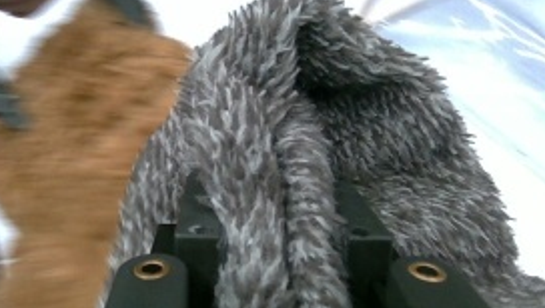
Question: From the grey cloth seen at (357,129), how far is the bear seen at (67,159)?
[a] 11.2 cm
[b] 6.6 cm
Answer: [a]

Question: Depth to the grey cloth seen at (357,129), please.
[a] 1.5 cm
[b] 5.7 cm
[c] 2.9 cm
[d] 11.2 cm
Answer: [d]

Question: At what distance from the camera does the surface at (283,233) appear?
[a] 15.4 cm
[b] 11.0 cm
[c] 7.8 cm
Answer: [c]

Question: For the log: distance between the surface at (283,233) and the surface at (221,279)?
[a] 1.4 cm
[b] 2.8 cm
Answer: [a]

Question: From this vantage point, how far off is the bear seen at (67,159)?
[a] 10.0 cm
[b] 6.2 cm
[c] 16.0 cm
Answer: [c]

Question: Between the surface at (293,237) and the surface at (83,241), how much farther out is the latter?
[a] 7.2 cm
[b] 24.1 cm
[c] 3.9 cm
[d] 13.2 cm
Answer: [a]

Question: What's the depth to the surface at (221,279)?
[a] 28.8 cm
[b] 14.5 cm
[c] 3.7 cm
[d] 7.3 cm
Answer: [d]

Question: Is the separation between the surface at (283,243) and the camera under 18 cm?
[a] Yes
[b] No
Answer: [a]

